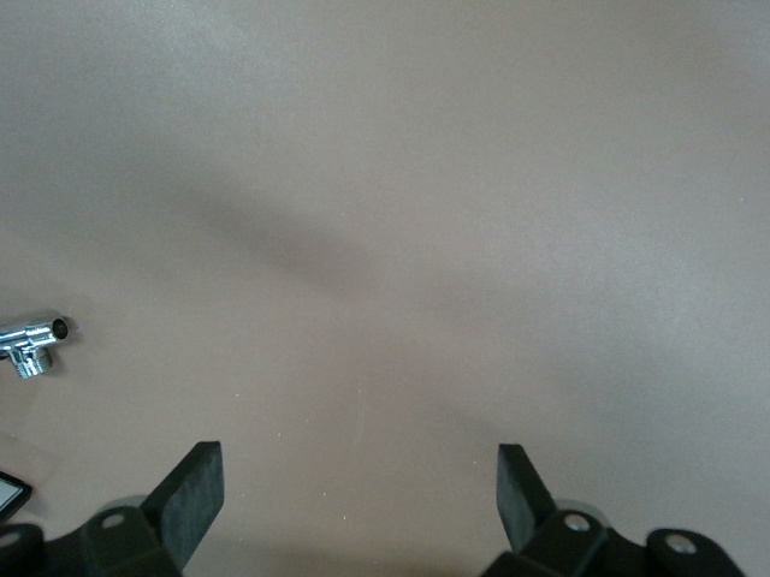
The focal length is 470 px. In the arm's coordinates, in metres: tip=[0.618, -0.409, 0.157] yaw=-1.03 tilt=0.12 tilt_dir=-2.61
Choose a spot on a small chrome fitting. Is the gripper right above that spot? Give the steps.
Small chrome fitting: pixel (25, 343)
Going straight down, the gripper lands at: (374, 335)
Offset right in the image ≈ -0.232 m
Offset up in the image ≈ 0.003 m
Image right, in the arm's axes = (cos(yaw), sin(yaw)) = (cos(-1.03), sin(-1.03)) = (0.515, -0.857)
Image up, in the arm's axes = (-sin(yaw), cos(yaw)) = (0.857, 0.515)
Move = offset right * image right + offset up * image up = -0.232 * (0.515, -0.857) + 0.003 * (0.857, 0.515) = (-0.117, 0.200) m
Goal = tip + move = (0.618, -0.409) + (-0.117, 0.200) = (0.501, -0.209) m
Length of the move = sqrt((-0.117)^2 + 0.200^2) = 0.232 m
Lined up (within 0.02 m)? 0.232 >= 0.02, so no
